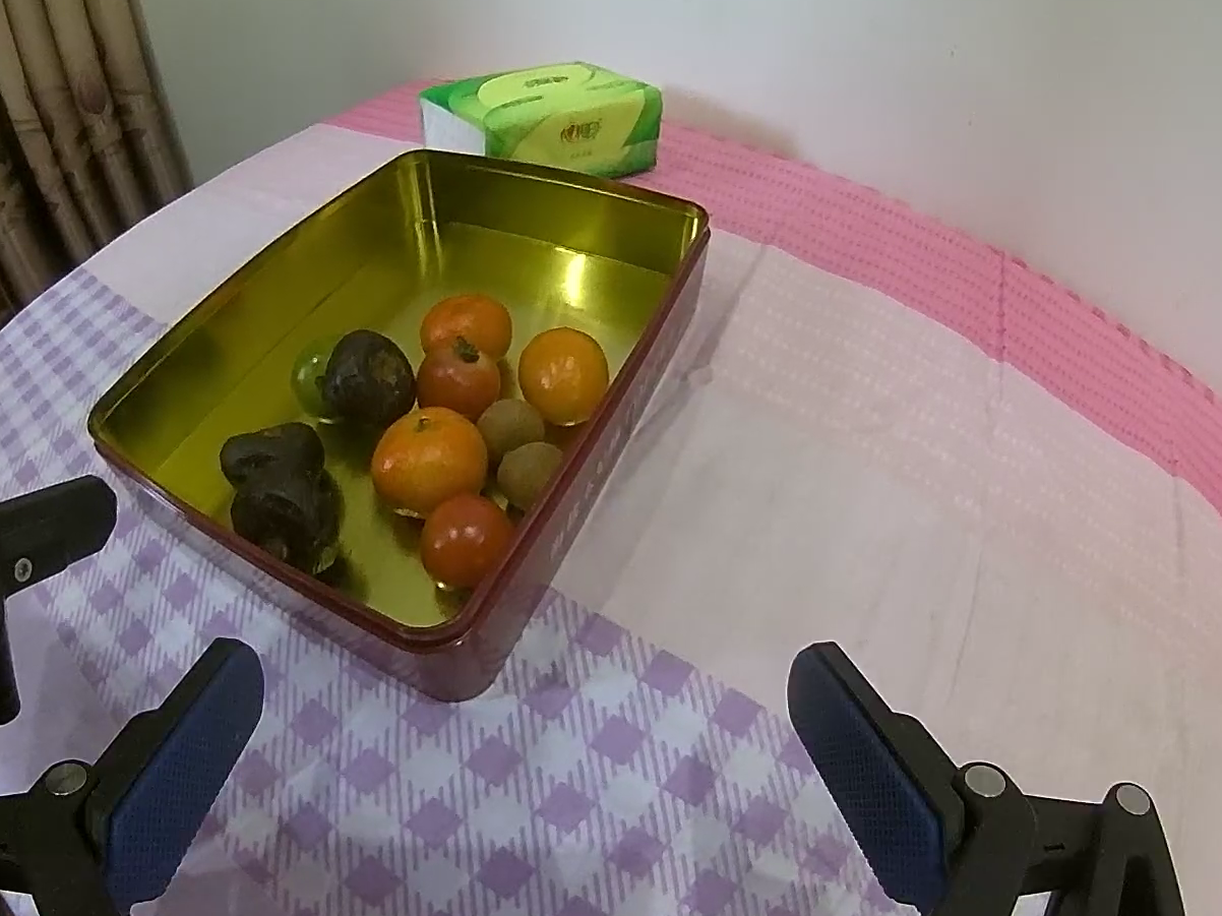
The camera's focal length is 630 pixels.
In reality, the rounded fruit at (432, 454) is 1.6 inches wide.
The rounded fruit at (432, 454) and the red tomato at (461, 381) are 1.5 inches apart.
